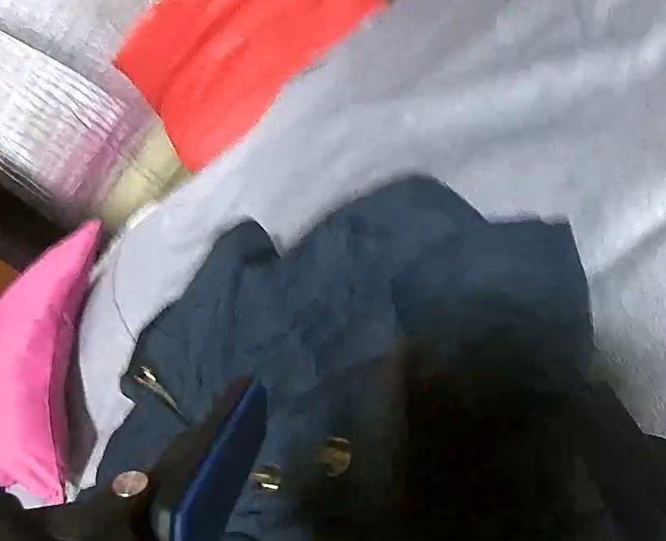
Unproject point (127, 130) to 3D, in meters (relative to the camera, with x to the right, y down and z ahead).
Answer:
(-0.438, -0.284, 0.964)

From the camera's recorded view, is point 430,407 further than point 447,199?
No

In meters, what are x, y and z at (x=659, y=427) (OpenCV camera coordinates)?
(0.106, 0.054, 0.136)

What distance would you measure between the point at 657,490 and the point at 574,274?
113 mm

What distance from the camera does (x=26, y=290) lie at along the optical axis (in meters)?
0.650

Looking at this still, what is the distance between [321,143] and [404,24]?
0.561ft

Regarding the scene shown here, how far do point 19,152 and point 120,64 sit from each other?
1.110ft

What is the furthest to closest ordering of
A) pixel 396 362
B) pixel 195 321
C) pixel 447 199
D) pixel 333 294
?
1. pixel 195 321
2. pixel 333 294
3. pixel 447 199
4. pixel 396 362

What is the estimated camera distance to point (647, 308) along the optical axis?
0.524ft

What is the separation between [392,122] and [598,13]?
0.166m

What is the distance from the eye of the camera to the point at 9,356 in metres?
0.591

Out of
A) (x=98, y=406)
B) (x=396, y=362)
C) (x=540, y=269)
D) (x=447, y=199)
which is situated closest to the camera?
(x=540, y=269)

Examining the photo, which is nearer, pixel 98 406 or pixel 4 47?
pixel 98 406

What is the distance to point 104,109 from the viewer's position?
92.6cm

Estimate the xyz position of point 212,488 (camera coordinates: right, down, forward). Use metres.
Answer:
(-0.023, 0.040, 0.085)

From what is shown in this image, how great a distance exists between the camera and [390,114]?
0.361 meters

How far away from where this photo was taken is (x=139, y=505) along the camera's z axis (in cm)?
7.6

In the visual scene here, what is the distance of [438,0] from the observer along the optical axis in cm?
45.4

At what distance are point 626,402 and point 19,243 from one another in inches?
46.81

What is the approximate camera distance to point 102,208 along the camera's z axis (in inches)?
42.27

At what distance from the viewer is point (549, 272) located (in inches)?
6.71

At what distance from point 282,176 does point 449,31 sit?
0.205 metres

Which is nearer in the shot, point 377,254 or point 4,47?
point 377,254
